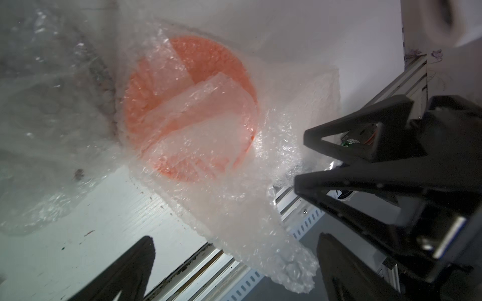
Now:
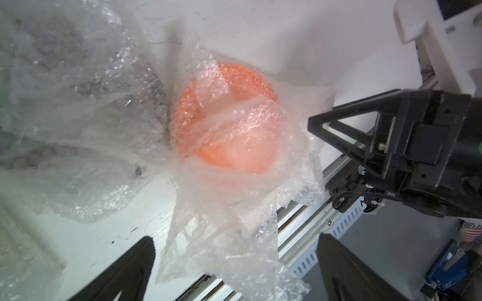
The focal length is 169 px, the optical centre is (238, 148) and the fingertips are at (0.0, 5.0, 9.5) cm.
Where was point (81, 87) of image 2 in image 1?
out of view
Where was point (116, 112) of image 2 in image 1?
[39, 101]
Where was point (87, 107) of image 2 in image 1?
out of view
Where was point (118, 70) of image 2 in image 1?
[30, 45]
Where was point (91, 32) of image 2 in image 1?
out of view
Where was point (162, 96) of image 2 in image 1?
[105, 80]
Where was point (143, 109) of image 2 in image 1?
[79, 97]
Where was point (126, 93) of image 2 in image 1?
[51, 76]
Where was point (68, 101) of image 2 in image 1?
out of view
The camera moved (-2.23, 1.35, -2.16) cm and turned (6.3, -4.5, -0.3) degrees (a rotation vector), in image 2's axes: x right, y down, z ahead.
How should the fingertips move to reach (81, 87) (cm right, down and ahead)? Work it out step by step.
In image 1: out of view, so can't triangulate
Depth ≈ 14.6 cm
Right of the camera ≈ -13.7 cm
Down from the camera ≈ -5.0 cm
Offset = (right, down, depth) - fingertips = (-13.7, -5.0, 14.6) - (0.0, 5.0, 9.5) = (-13.7, -10.0, 5.1) cm
Between the fingers? no
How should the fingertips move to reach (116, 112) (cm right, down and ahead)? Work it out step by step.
In image 1: (39, 101)
Lens distortion: small
With the camera's turn undone = (39, 101) rotated by (-6.3, 4.5, 0.3) degrees = (72, 123)
Disparity in x = 72 - 116 = -44 px
Pixels from centre = 72 - 238 = -166 px
Depth = (focal length × move right - pixels from centre × move ahead) / disparity = (169 × (-2.23) - (-166) × (-2.16)) / (-44) = (-376.87 - 358.56) / (-44) = -735.43 / (-44) = 16.7 cm
Right of the camera ≈ -12.1 cm
Down from the camera ≈ -3.3 cm
Offset = (right, down, depth) - fingertips = (-12.1, -3.3, 16.7) - (0.0, 5.0, 9.5) = (-12.1, -8.3, 7.2) cm
Between the fingers? no
